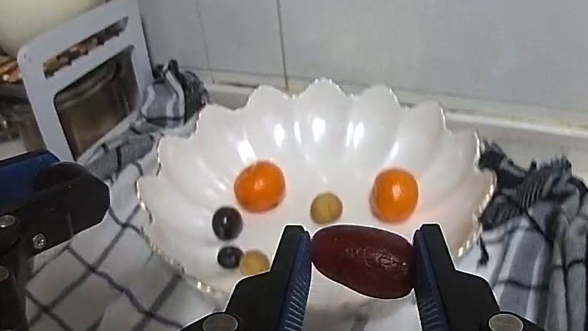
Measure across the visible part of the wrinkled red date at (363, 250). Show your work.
Physical span ≈ 1.8 cm
Edges: (358, 291), (367, 226)
Apparent span = √((367 - 358)² + (291 - 226)²) = 66 px
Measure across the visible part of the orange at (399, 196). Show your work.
Physical span ≈ 3.7 cm
Edges: (372, 190), (416, 200)
Apparent span = √((416 - 372)² + (200 - 190)²) = 45 px
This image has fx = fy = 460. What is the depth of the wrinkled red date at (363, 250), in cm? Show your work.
Distance = focal length · physical span / apparent span = 460 · 1.8 / 66 = 12.5 cm
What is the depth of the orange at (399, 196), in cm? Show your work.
Distance = focal length · physical span / apparent span = 460 · 3.7 / 45 = 37.8 cm
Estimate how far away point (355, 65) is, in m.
0.49
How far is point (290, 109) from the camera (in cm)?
46.8
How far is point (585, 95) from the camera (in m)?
0.42
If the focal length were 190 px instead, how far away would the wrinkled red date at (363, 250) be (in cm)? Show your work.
Distance = focal length · physical span / apparent span = 190 · 1.8 / 66 = 5.2 cm
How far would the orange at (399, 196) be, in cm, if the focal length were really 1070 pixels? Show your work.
Distance = focal length · physical span / apparent span = 1070 · 3.7 / 45 = 88.0 cm
